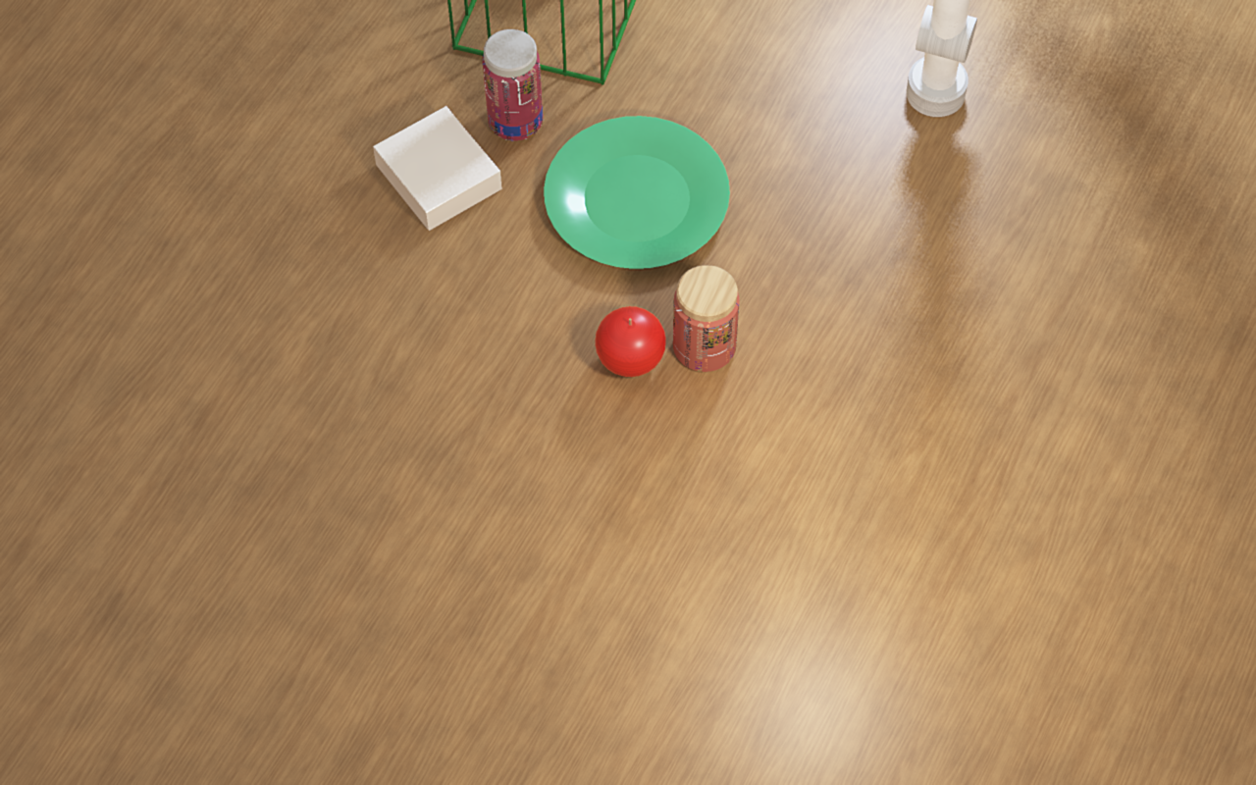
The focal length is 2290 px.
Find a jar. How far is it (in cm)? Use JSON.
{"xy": [512, 84], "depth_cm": 254.0}
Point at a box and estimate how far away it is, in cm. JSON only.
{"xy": [438, 168], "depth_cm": 257.3}
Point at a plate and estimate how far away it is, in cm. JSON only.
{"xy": [637, 191], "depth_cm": 259.5}
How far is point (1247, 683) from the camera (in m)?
2.296
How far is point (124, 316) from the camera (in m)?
2.520
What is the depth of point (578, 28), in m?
2.719
